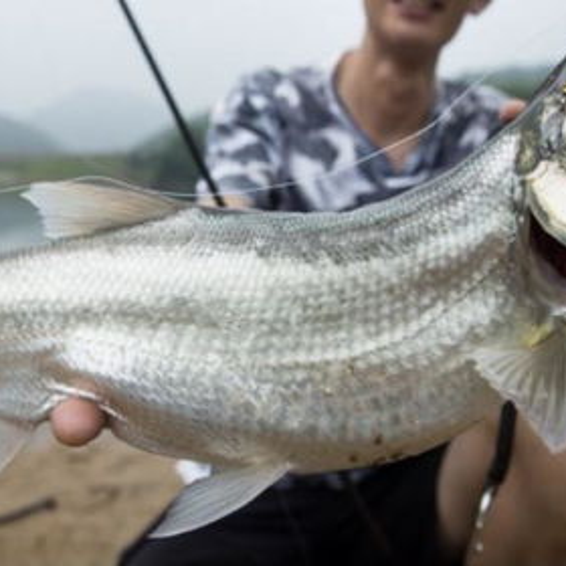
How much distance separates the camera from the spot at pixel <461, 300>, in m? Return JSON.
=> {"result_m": 1.45}
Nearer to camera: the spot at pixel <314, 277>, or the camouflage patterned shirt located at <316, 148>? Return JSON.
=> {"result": "spot at pixel <314, 277>"}
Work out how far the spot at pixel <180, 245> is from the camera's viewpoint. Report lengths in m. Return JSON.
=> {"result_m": 1.55}
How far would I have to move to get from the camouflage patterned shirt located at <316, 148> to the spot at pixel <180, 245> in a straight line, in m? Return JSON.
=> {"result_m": 0.55}
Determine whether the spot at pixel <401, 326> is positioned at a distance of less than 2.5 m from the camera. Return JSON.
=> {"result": true}
